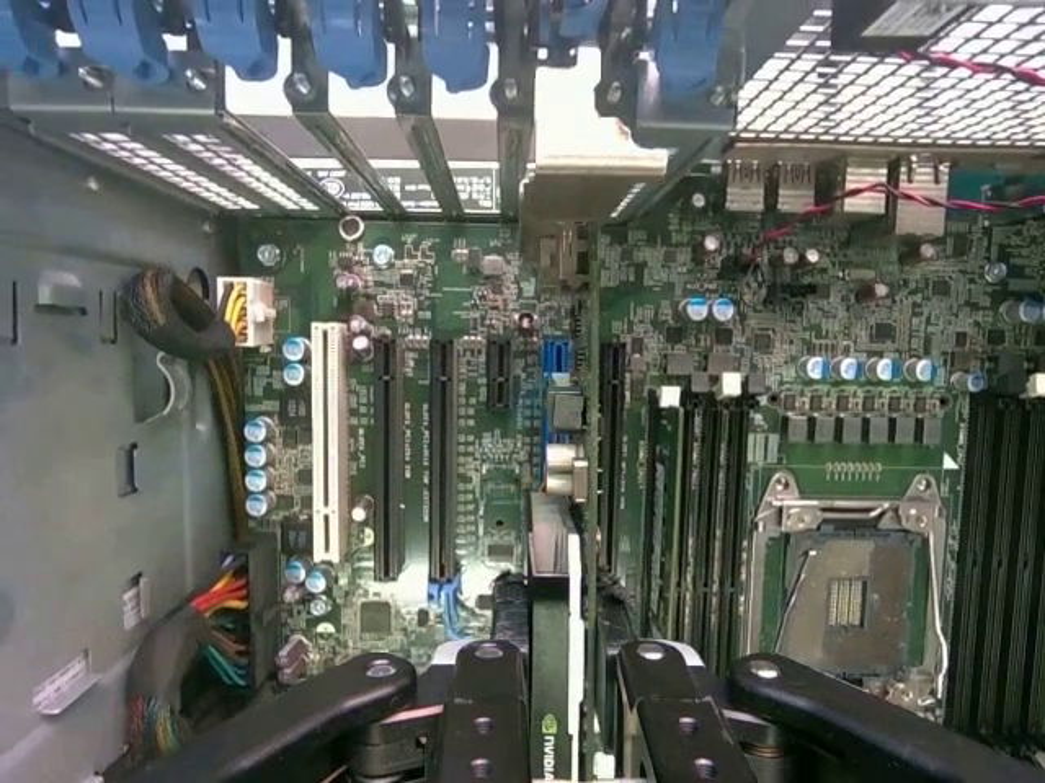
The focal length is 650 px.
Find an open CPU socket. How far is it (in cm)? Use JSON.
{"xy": [849, 589], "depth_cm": 24.8}
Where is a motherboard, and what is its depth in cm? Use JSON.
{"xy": [490, 294], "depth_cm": 23.5}
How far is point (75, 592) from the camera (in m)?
0.158
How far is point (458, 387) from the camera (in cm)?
23.7
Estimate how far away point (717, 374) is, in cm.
23.4
